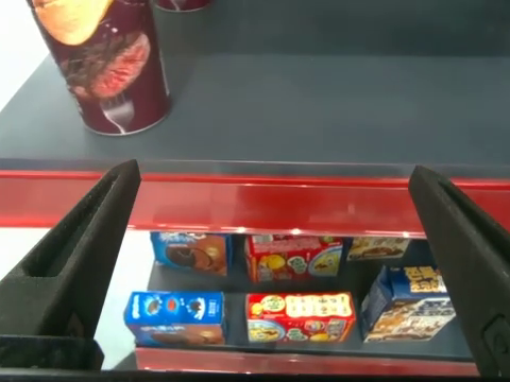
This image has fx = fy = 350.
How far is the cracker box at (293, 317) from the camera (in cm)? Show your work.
Physical size ≈ 14.7 cm
Edges: (247, 318), (354, 316)
Size in pixels = √((354 − 247)² + (318 − 316)²) = 107 px
Distance = focal length × physical size / size in pixels = 350 × 14.7 / 107 = 48.1 cm
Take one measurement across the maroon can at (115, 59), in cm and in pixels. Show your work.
Physical size ≈ 5.7 cm
Edges: (61, 70), (158, 51)
Size in pixels = √((158 − 61)² + (70 − 51)²) = 99 px
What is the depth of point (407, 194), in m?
0.208
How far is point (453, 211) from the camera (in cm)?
10.0
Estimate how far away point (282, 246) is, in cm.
54.2
